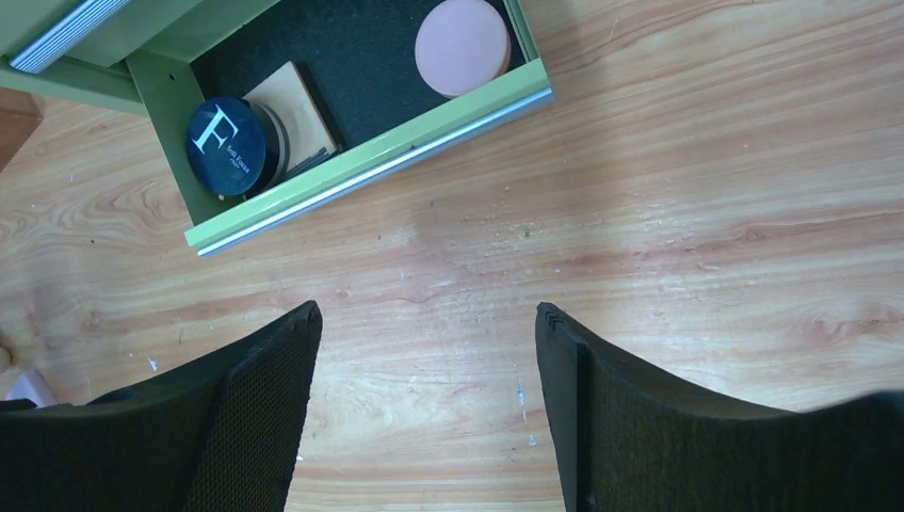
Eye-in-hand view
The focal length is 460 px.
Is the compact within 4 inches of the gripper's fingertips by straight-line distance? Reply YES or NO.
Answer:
NO
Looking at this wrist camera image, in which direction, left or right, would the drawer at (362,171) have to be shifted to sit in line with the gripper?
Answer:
Right
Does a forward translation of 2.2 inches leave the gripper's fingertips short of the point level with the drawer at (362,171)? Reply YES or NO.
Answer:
YES
